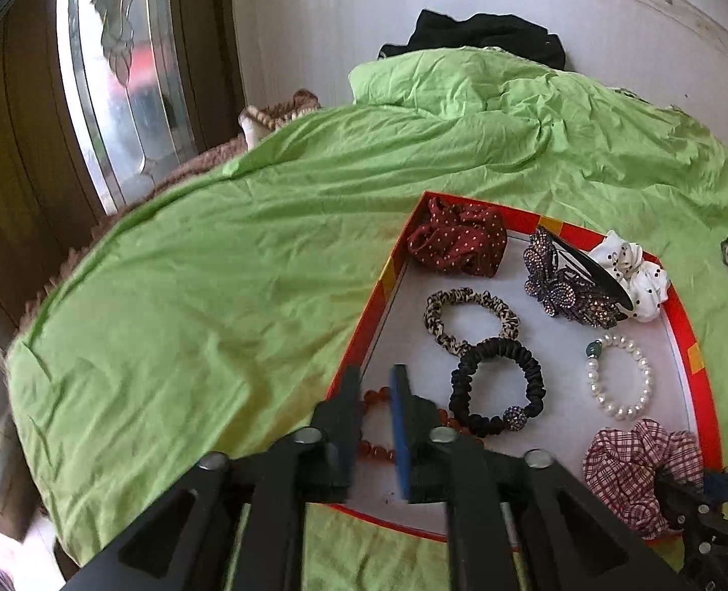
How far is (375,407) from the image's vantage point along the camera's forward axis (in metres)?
0.16

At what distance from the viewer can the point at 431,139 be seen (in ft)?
1.30

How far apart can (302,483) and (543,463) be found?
60 mm

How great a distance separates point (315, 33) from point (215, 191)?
78.1 centimetres

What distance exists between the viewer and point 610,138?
346mm

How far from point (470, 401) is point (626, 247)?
19.7cm

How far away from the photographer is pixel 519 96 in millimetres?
414

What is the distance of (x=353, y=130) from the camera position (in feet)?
1.41

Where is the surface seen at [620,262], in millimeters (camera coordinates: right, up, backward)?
(215, 28, -195)

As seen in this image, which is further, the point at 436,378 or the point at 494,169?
the point at 494,169

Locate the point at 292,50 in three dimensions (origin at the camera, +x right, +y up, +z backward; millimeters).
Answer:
(-240, 792, -759)

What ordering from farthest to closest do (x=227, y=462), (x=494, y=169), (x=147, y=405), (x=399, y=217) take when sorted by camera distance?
(x=494, y=169) → (x=399, y=217) → (x=147, y=405) → (x=227, y=462)

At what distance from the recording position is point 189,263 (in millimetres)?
237

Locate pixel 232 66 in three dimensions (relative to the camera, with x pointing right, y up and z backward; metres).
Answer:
(-0.438, 0.744, -0.746)

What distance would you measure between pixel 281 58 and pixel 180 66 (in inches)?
13.67

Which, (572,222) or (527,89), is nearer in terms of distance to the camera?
(572,222)

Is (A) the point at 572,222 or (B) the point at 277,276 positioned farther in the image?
(A) the point at 572,222

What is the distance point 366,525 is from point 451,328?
129 mm

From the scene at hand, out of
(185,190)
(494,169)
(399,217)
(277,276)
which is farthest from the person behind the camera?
(494,169)

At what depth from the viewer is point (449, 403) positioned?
0.499 feet

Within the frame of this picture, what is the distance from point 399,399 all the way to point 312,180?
1.038ft

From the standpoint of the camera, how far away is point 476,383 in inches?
6.45

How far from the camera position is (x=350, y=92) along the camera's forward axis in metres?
0.81
